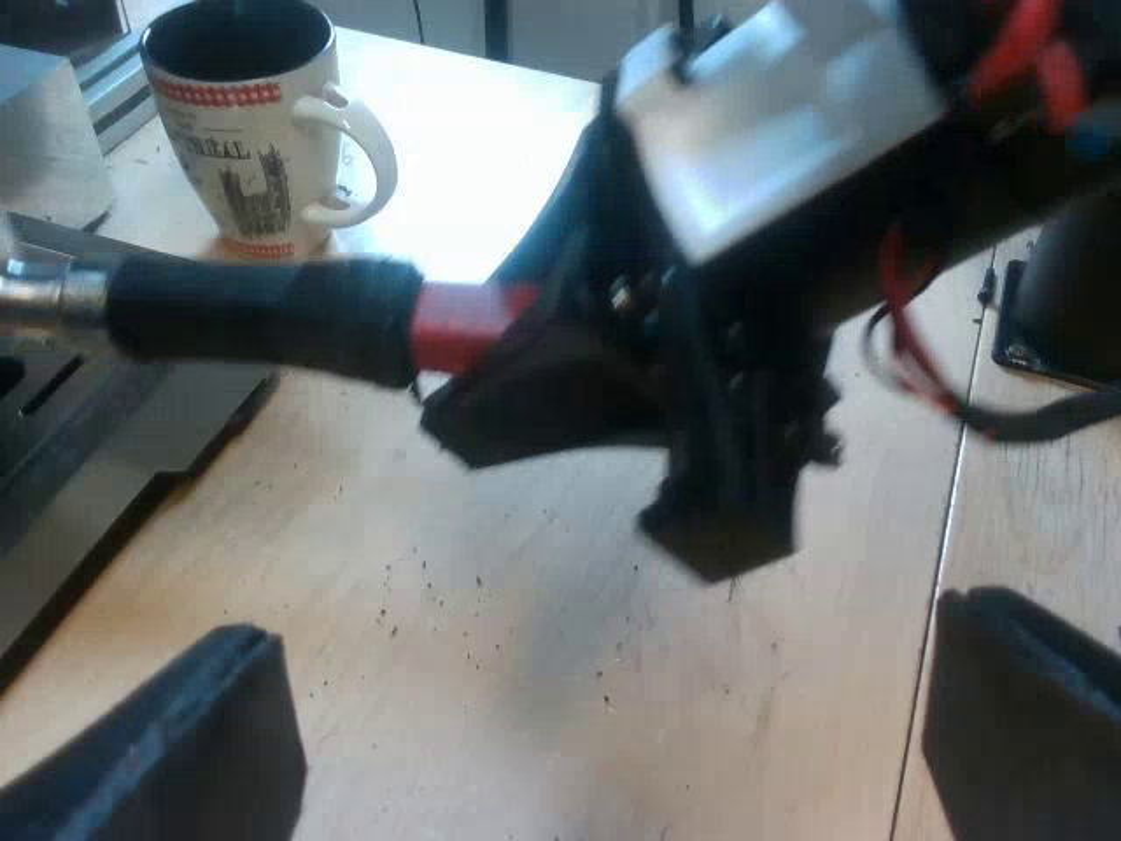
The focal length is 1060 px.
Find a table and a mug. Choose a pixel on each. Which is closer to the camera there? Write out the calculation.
Table: at (526, 666), depth ≈ 36.5 cm
Mug: at (246, 132), depth ≈ 45.0 cm
Depths: 36.5 < 45.0
Answer: table
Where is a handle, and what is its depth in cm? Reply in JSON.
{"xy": [263, 316], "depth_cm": 25.0}
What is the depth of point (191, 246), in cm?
51.9
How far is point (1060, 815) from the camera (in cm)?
8.9
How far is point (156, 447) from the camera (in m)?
0.385
